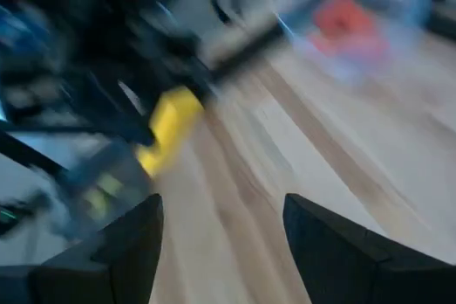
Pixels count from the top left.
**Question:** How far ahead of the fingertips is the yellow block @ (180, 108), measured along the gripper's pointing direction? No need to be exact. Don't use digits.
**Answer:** Ninety-seven millimetres

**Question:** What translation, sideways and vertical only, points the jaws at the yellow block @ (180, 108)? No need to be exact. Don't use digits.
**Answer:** Twenty-two millimetres left and twenty millimetres up

